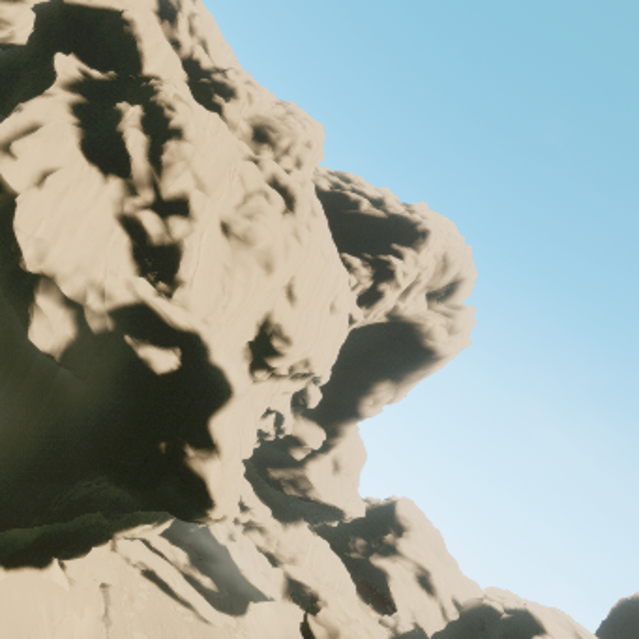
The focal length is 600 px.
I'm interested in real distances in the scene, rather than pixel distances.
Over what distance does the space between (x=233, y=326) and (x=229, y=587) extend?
37153mm

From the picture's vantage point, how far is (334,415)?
246ft

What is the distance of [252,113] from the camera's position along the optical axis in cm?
4876

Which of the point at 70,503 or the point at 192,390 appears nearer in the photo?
the point at 192,390

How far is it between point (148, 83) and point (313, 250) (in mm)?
16554

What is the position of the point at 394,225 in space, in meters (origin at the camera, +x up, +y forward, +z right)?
(9.94, 61.82, 7.71)

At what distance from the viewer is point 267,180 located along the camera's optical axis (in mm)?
43209

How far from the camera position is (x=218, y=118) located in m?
45.2

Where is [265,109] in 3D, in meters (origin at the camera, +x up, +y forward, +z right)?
(18.04, 50.01, -4.68)

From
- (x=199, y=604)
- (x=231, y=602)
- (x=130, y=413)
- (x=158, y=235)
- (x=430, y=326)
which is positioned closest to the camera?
(x=130, y=413)

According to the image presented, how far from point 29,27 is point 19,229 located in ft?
65.4

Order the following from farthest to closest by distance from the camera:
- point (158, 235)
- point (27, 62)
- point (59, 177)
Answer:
point (27, 62) → point (158, 235) → point (59, 177)

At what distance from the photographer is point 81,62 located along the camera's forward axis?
41.0m

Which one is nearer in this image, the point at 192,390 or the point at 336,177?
the point at 192,390

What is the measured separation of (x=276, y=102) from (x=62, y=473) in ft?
126

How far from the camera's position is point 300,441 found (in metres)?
71.3

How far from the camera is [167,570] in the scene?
56973 millimetres

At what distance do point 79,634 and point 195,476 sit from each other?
2555 cm

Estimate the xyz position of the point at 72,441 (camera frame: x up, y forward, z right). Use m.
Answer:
(-5.39, 27.29, -11.20)

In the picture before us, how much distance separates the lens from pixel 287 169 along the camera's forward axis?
156 feet

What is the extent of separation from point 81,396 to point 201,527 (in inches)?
1593

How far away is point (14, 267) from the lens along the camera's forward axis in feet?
86.5

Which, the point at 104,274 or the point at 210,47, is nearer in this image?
the point at 104,274
